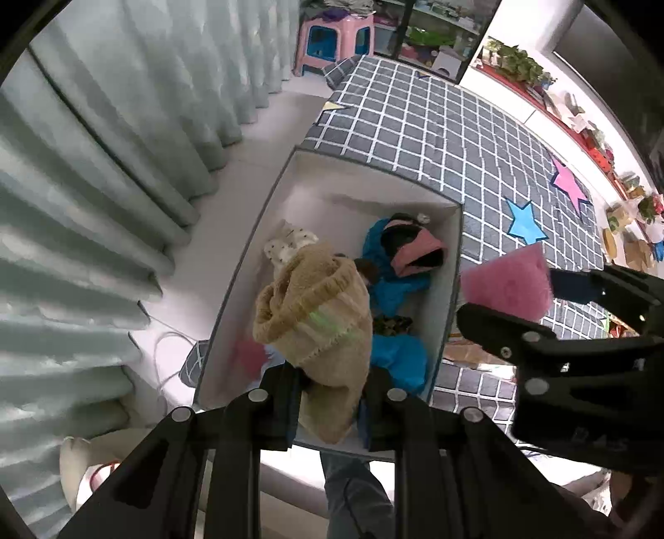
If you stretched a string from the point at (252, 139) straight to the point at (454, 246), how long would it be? ~1050 mm.
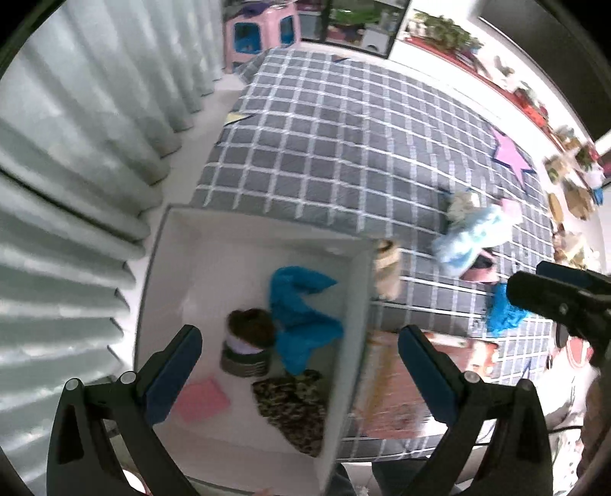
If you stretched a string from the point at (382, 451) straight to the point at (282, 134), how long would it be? ~501 mm.
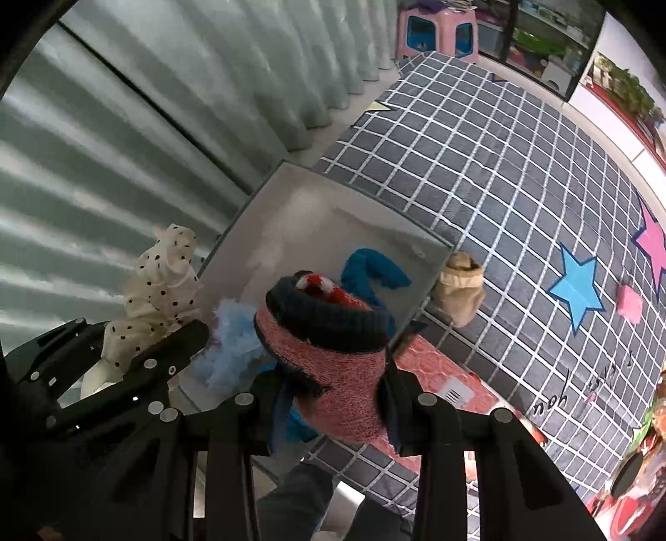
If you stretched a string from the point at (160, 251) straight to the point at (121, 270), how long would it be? ~782 mm.
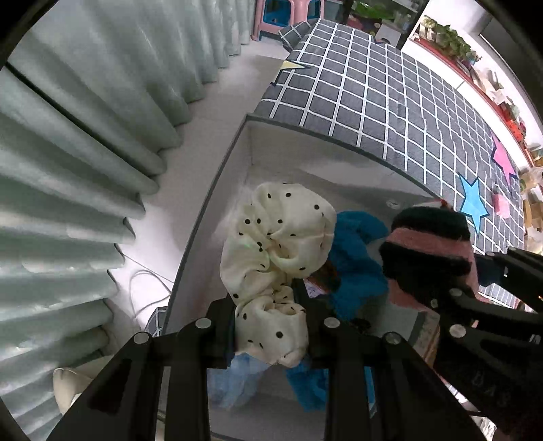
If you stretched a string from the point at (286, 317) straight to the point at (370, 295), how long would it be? ~143 mm.
